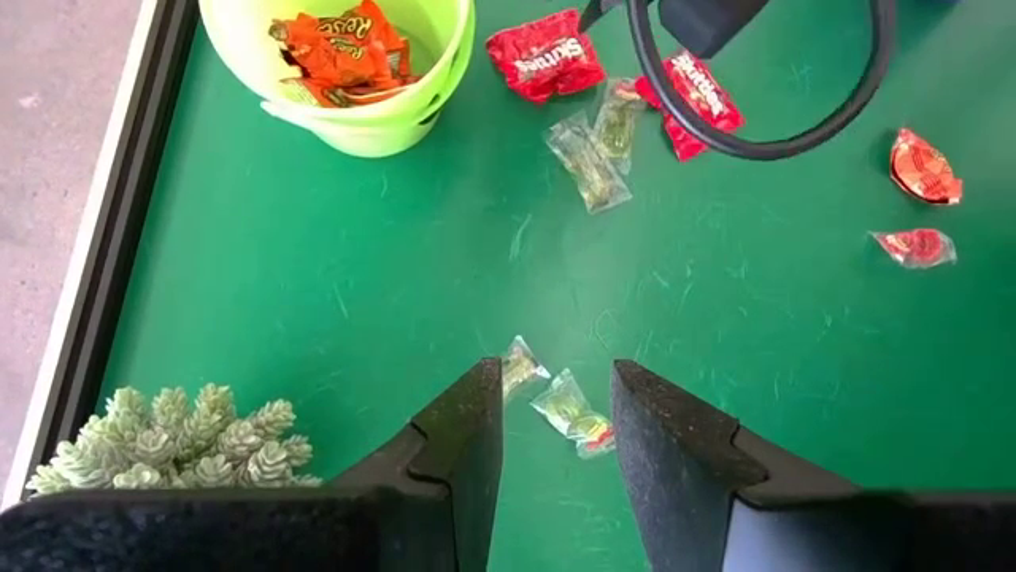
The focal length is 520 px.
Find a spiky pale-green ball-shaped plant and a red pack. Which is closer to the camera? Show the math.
Spiky pale-green ball-shaped plant: pixel (170, 445), depth ~ 25.6 cm
Red pack: pixel (545, 57), depth ~ 39.8 cm
Depths: 25.6 < 39.8
Closer: spiky pale-green ball-shaped plant
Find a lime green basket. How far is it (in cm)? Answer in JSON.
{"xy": [375, 129], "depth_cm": 31.1}
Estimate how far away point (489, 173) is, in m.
0.399
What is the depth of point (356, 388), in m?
0.374
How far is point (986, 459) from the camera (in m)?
0.419
